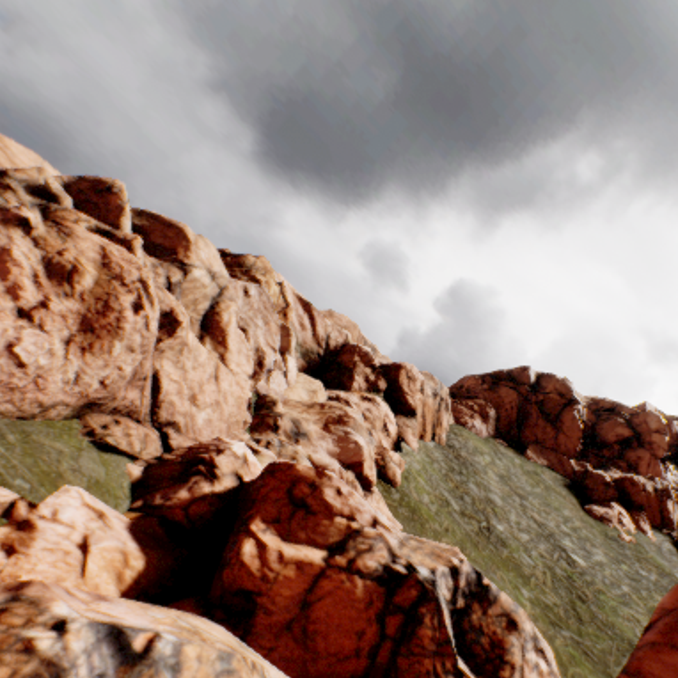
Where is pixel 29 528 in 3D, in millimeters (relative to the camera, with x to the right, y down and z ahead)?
(-6792, 4330, 13592)

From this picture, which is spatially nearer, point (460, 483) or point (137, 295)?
point (137, 295)

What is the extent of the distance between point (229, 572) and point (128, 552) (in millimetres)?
2504

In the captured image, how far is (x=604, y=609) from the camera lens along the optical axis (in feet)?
113

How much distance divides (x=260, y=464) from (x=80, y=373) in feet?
23.9

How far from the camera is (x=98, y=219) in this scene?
78.2ft

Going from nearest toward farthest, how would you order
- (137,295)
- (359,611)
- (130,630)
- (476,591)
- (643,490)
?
(130,630)
(359,611)
(476,591)
(137,295)
(643,490)

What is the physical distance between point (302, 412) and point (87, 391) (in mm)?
16649

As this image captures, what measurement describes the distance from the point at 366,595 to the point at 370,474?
16.8m

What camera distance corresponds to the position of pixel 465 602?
50.9 feet

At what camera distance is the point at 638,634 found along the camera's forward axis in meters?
32.7

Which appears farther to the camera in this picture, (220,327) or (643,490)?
(643,490)

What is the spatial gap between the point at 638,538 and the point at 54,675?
188 ft

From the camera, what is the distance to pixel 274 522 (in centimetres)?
1605

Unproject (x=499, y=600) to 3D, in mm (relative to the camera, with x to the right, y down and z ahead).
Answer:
(4772, 7849, 15706)

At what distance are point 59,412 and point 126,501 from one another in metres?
3.10

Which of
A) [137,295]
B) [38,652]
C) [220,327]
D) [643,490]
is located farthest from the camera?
[643,490]

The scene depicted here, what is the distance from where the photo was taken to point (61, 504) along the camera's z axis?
47.9ft

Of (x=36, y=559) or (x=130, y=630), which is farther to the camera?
(x=36, y=559)

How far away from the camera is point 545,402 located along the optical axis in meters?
64.9

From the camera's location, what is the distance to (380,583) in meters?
14.6

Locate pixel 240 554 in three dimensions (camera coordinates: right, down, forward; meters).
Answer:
(-2.48, 5.64, 14.76)

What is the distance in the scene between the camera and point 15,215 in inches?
772
